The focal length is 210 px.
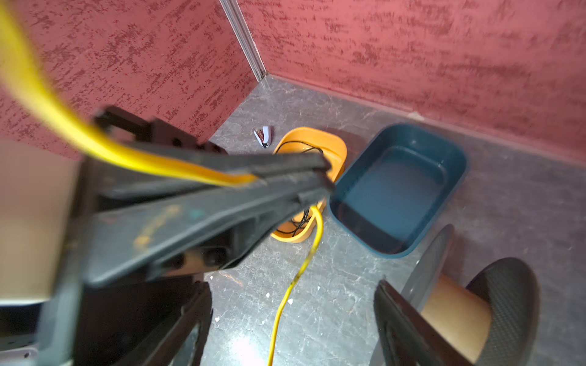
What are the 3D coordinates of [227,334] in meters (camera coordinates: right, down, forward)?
(-0.121, 0.286, 0.402)

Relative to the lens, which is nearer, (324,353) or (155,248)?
(155,248)

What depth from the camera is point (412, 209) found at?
1.315 ft

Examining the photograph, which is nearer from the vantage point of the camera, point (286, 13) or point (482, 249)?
point (482, 249)

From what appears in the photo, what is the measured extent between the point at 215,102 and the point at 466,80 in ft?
2.285

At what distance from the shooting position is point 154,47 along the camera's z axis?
21.37 inches

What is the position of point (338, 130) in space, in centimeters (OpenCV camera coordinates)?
(12.9, -11.7, 54.8)

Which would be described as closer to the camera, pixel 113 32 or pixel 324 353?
pixel 324 353

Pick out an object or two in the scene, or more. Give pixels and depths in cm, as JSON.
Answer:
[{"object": "dark blue plastic tub", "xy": [396, 190], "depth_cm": 42.8}]

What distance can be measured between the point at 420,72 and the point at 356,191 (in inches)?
10.58

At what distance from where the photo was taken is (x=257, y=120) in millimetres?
667

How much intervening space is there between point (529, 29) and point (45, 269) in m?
0.527

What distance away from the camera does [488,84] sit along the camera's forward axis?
1.219 ft

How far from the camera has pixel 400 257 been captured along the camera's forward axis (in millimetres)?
317

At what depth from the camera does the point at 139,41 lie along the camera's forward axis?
51.6 centimetres

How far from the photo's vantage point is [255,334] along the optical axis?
1.272 ft

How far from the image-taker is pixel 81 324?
2.48 inches

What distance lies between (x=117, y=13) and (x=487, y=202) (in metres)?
0.853
